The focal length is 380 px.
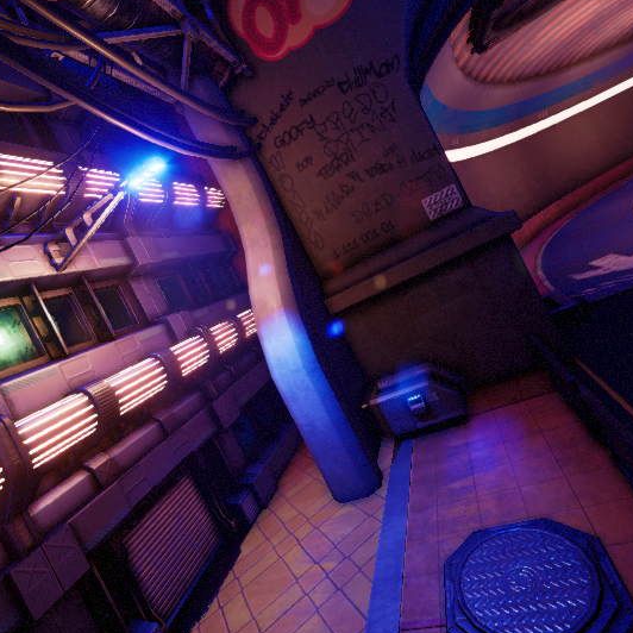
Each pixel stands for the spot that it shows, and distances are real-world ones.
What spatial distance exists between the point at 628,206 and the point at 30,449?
3189 centimetres

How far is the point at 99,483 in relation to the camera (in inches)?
265

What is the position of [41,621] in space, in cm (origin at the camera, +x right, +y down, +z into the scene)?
(-396, 435, 549)

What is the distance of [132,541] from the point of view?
286 inches

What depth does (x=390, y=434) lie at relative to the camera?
976cm

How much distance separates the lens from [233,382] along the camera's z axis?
11240mm

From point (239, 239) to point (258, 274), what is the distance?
5.74 meters

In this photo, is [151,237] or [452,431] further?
[151,237]

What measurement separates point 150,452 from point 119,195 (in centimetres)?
504

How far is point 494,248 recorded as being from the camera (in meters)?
9.78

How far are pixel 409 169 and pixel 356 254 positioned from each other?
106 inches

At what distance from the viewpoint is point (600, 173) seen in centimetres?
3806

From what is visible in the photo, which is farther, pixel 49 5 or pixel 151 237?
pixel 151 237

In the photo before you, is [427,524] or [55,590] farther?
[427,524]

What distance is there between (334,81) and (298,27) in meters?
1.84

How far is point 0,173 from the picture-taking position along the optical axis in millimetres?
6443

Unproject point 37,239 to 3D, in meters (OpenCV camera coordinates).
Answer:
(-5.79, -1.60, 7.48)

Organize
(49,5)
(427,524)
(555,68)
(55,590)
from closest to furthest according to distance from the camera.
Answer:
(49,5) < (55,590) < (427,524) < (555,68)

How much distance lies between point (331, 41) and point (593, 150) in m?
39.5

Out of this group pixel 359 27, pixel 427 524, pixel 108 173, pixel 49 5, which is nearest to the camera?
pixel 49 5

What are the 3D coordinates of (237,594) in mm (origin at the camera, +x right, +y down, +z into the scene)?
(-1512, 5184, 7382)

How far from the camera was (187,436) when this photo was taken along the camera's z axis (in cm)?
866

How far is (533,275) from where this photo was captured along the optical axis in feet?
63.4
